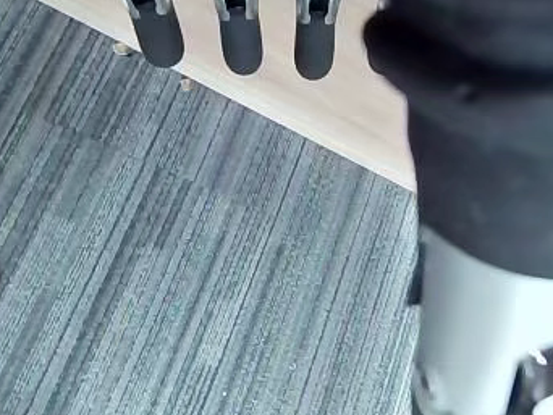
Q: Could you estimate how far the spot at (x=392, y=381) is from the camera, in inches?
A: 27in
Q: i need the depth for the spot at (x=367, y=167)
Answer in inches.
A: 27in
Q: Relative to the camera, is the spot at (x=41, y=352) nearer than the spot at (x=400, y=246)? Answer yes or no.
A: Yes
Q: Please estimate how far the spot at (x=367, y=167) lies from the spot at (x=400, y=246). Answer in inches.
A: 5in
Q: Tell me: the spot at (x=430, y=398) or the spot at (x=133, y=318), which is nearer the camera?
A: The spot at (x=430, y=398)
Q: What distance is the spot at (x=451, y=399) from the camera at, in inches?
A: 3in
